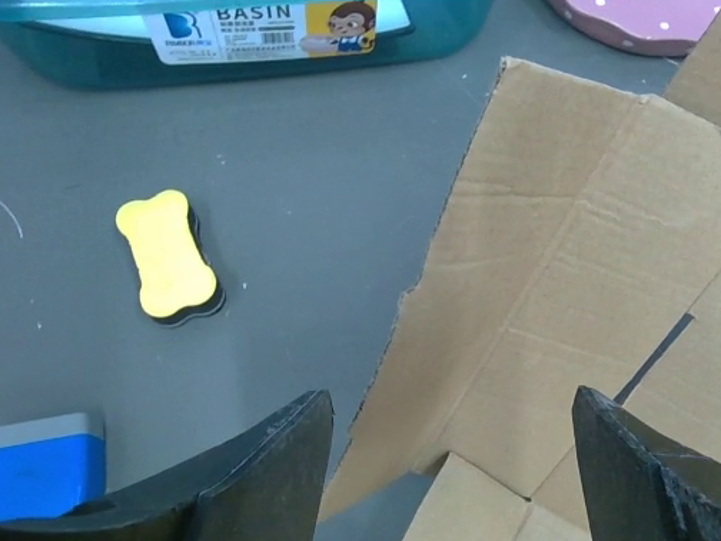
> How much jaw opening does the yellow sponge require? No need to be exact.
0.03 meters
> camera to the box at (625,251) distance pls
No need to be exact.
0.19 meters
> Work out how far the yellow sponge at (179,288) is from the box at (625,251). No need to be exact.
0.22 meters
